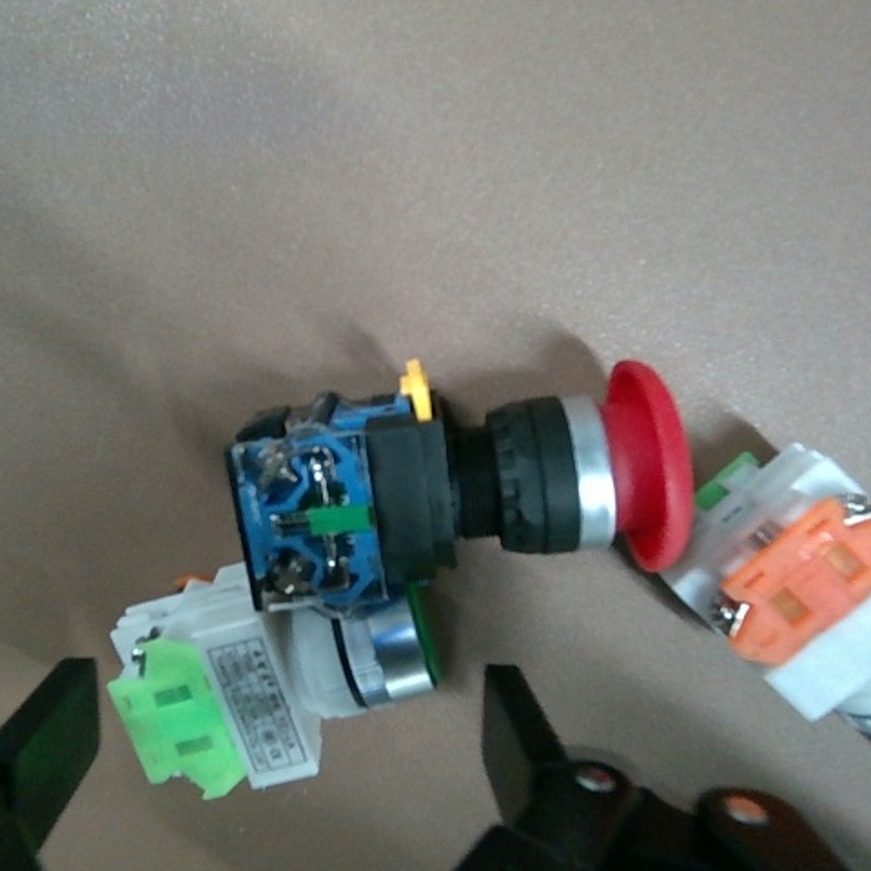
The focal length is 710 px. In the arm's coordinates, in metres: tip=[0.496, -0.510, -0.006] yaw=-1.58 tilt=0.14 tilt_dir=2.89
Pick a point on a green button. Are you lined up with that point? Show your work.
Green button: pixel (276, 683)
Going straight down, the gripper lands at: (291, 709)
Error right in the picture ≈ 0.001 m
Error up in the picture ≈ 0.025 m
Picture right, in the arm's axes = (cos(yaw), sin(yaw)) = (cos(-1.58), sin(-1.58)) = (-0.009, -1.000)
Picture up, in the arm's axes = (-sin(yaw), cos(yaw)) = (1.000, -0.009)
Move = error right * picture right + error up * picture up = 0.001 * (-0.009, -1.000) + 0.025 * (1.000, -0.009) = (0.025, -0.001) m
Goal = tip + move = (0.496, -0.510) + (0.025, -0.001) = (0.521, -0.511) m
Distance to move = sqrt(0.025^2 + (-0.001)^2) = 0.025 m
Lined up (within 0.02 m)? 0.025 >= 0.02, so no
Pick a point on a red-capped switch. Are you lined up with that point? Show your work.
Red-capped switch: pixel (474, 492)
Going straight down, the gripper lands at: (291, 709)
Error right in the picture ≈ 0.036 m
Error up in the picture ≈ 0.060 m
Picture right, in the arm's axes = (cos(yaw), sin(yaw)) = (cos(-1.58), sin(-1.58)) = (-0.009, -1.000)
Picture up, in the arm's axes = (-sin(yaw), cos(yaw)) = (1.000, -0.009)
Move = error right * picture right + error up * picture up = 0.036 * (-0.009, -1.000) + 0.060 * (1.000, -0.009) = (0.060, -0.037) m
Goal = tip + move = (0.496, -0.510) + (0.060, -0.037) = (0.556, -0.547) m
Distance to move = sqrt(0.060^2 + (-0.037)^2) = 0.070 m
Lined up (within 0.02 m)? 0.070 >= 0.02, so no
